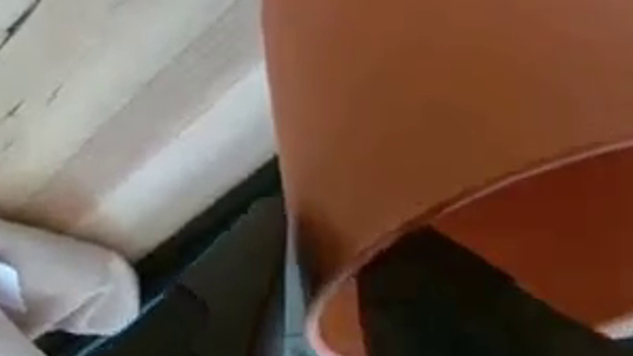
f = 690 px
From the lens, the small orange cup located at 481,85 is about 0.090 meters away.
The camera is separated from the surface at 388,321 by 0.089 meters.
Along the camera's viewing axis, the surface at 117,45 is 0.187 meters out.
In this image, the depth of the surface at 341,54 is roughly 0.106 meters.
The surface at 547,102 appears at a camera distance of 0.086 meters.
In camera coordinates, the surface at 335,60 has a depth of 0.107 meters.
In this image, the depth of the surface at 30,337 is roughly 0.257 meters.
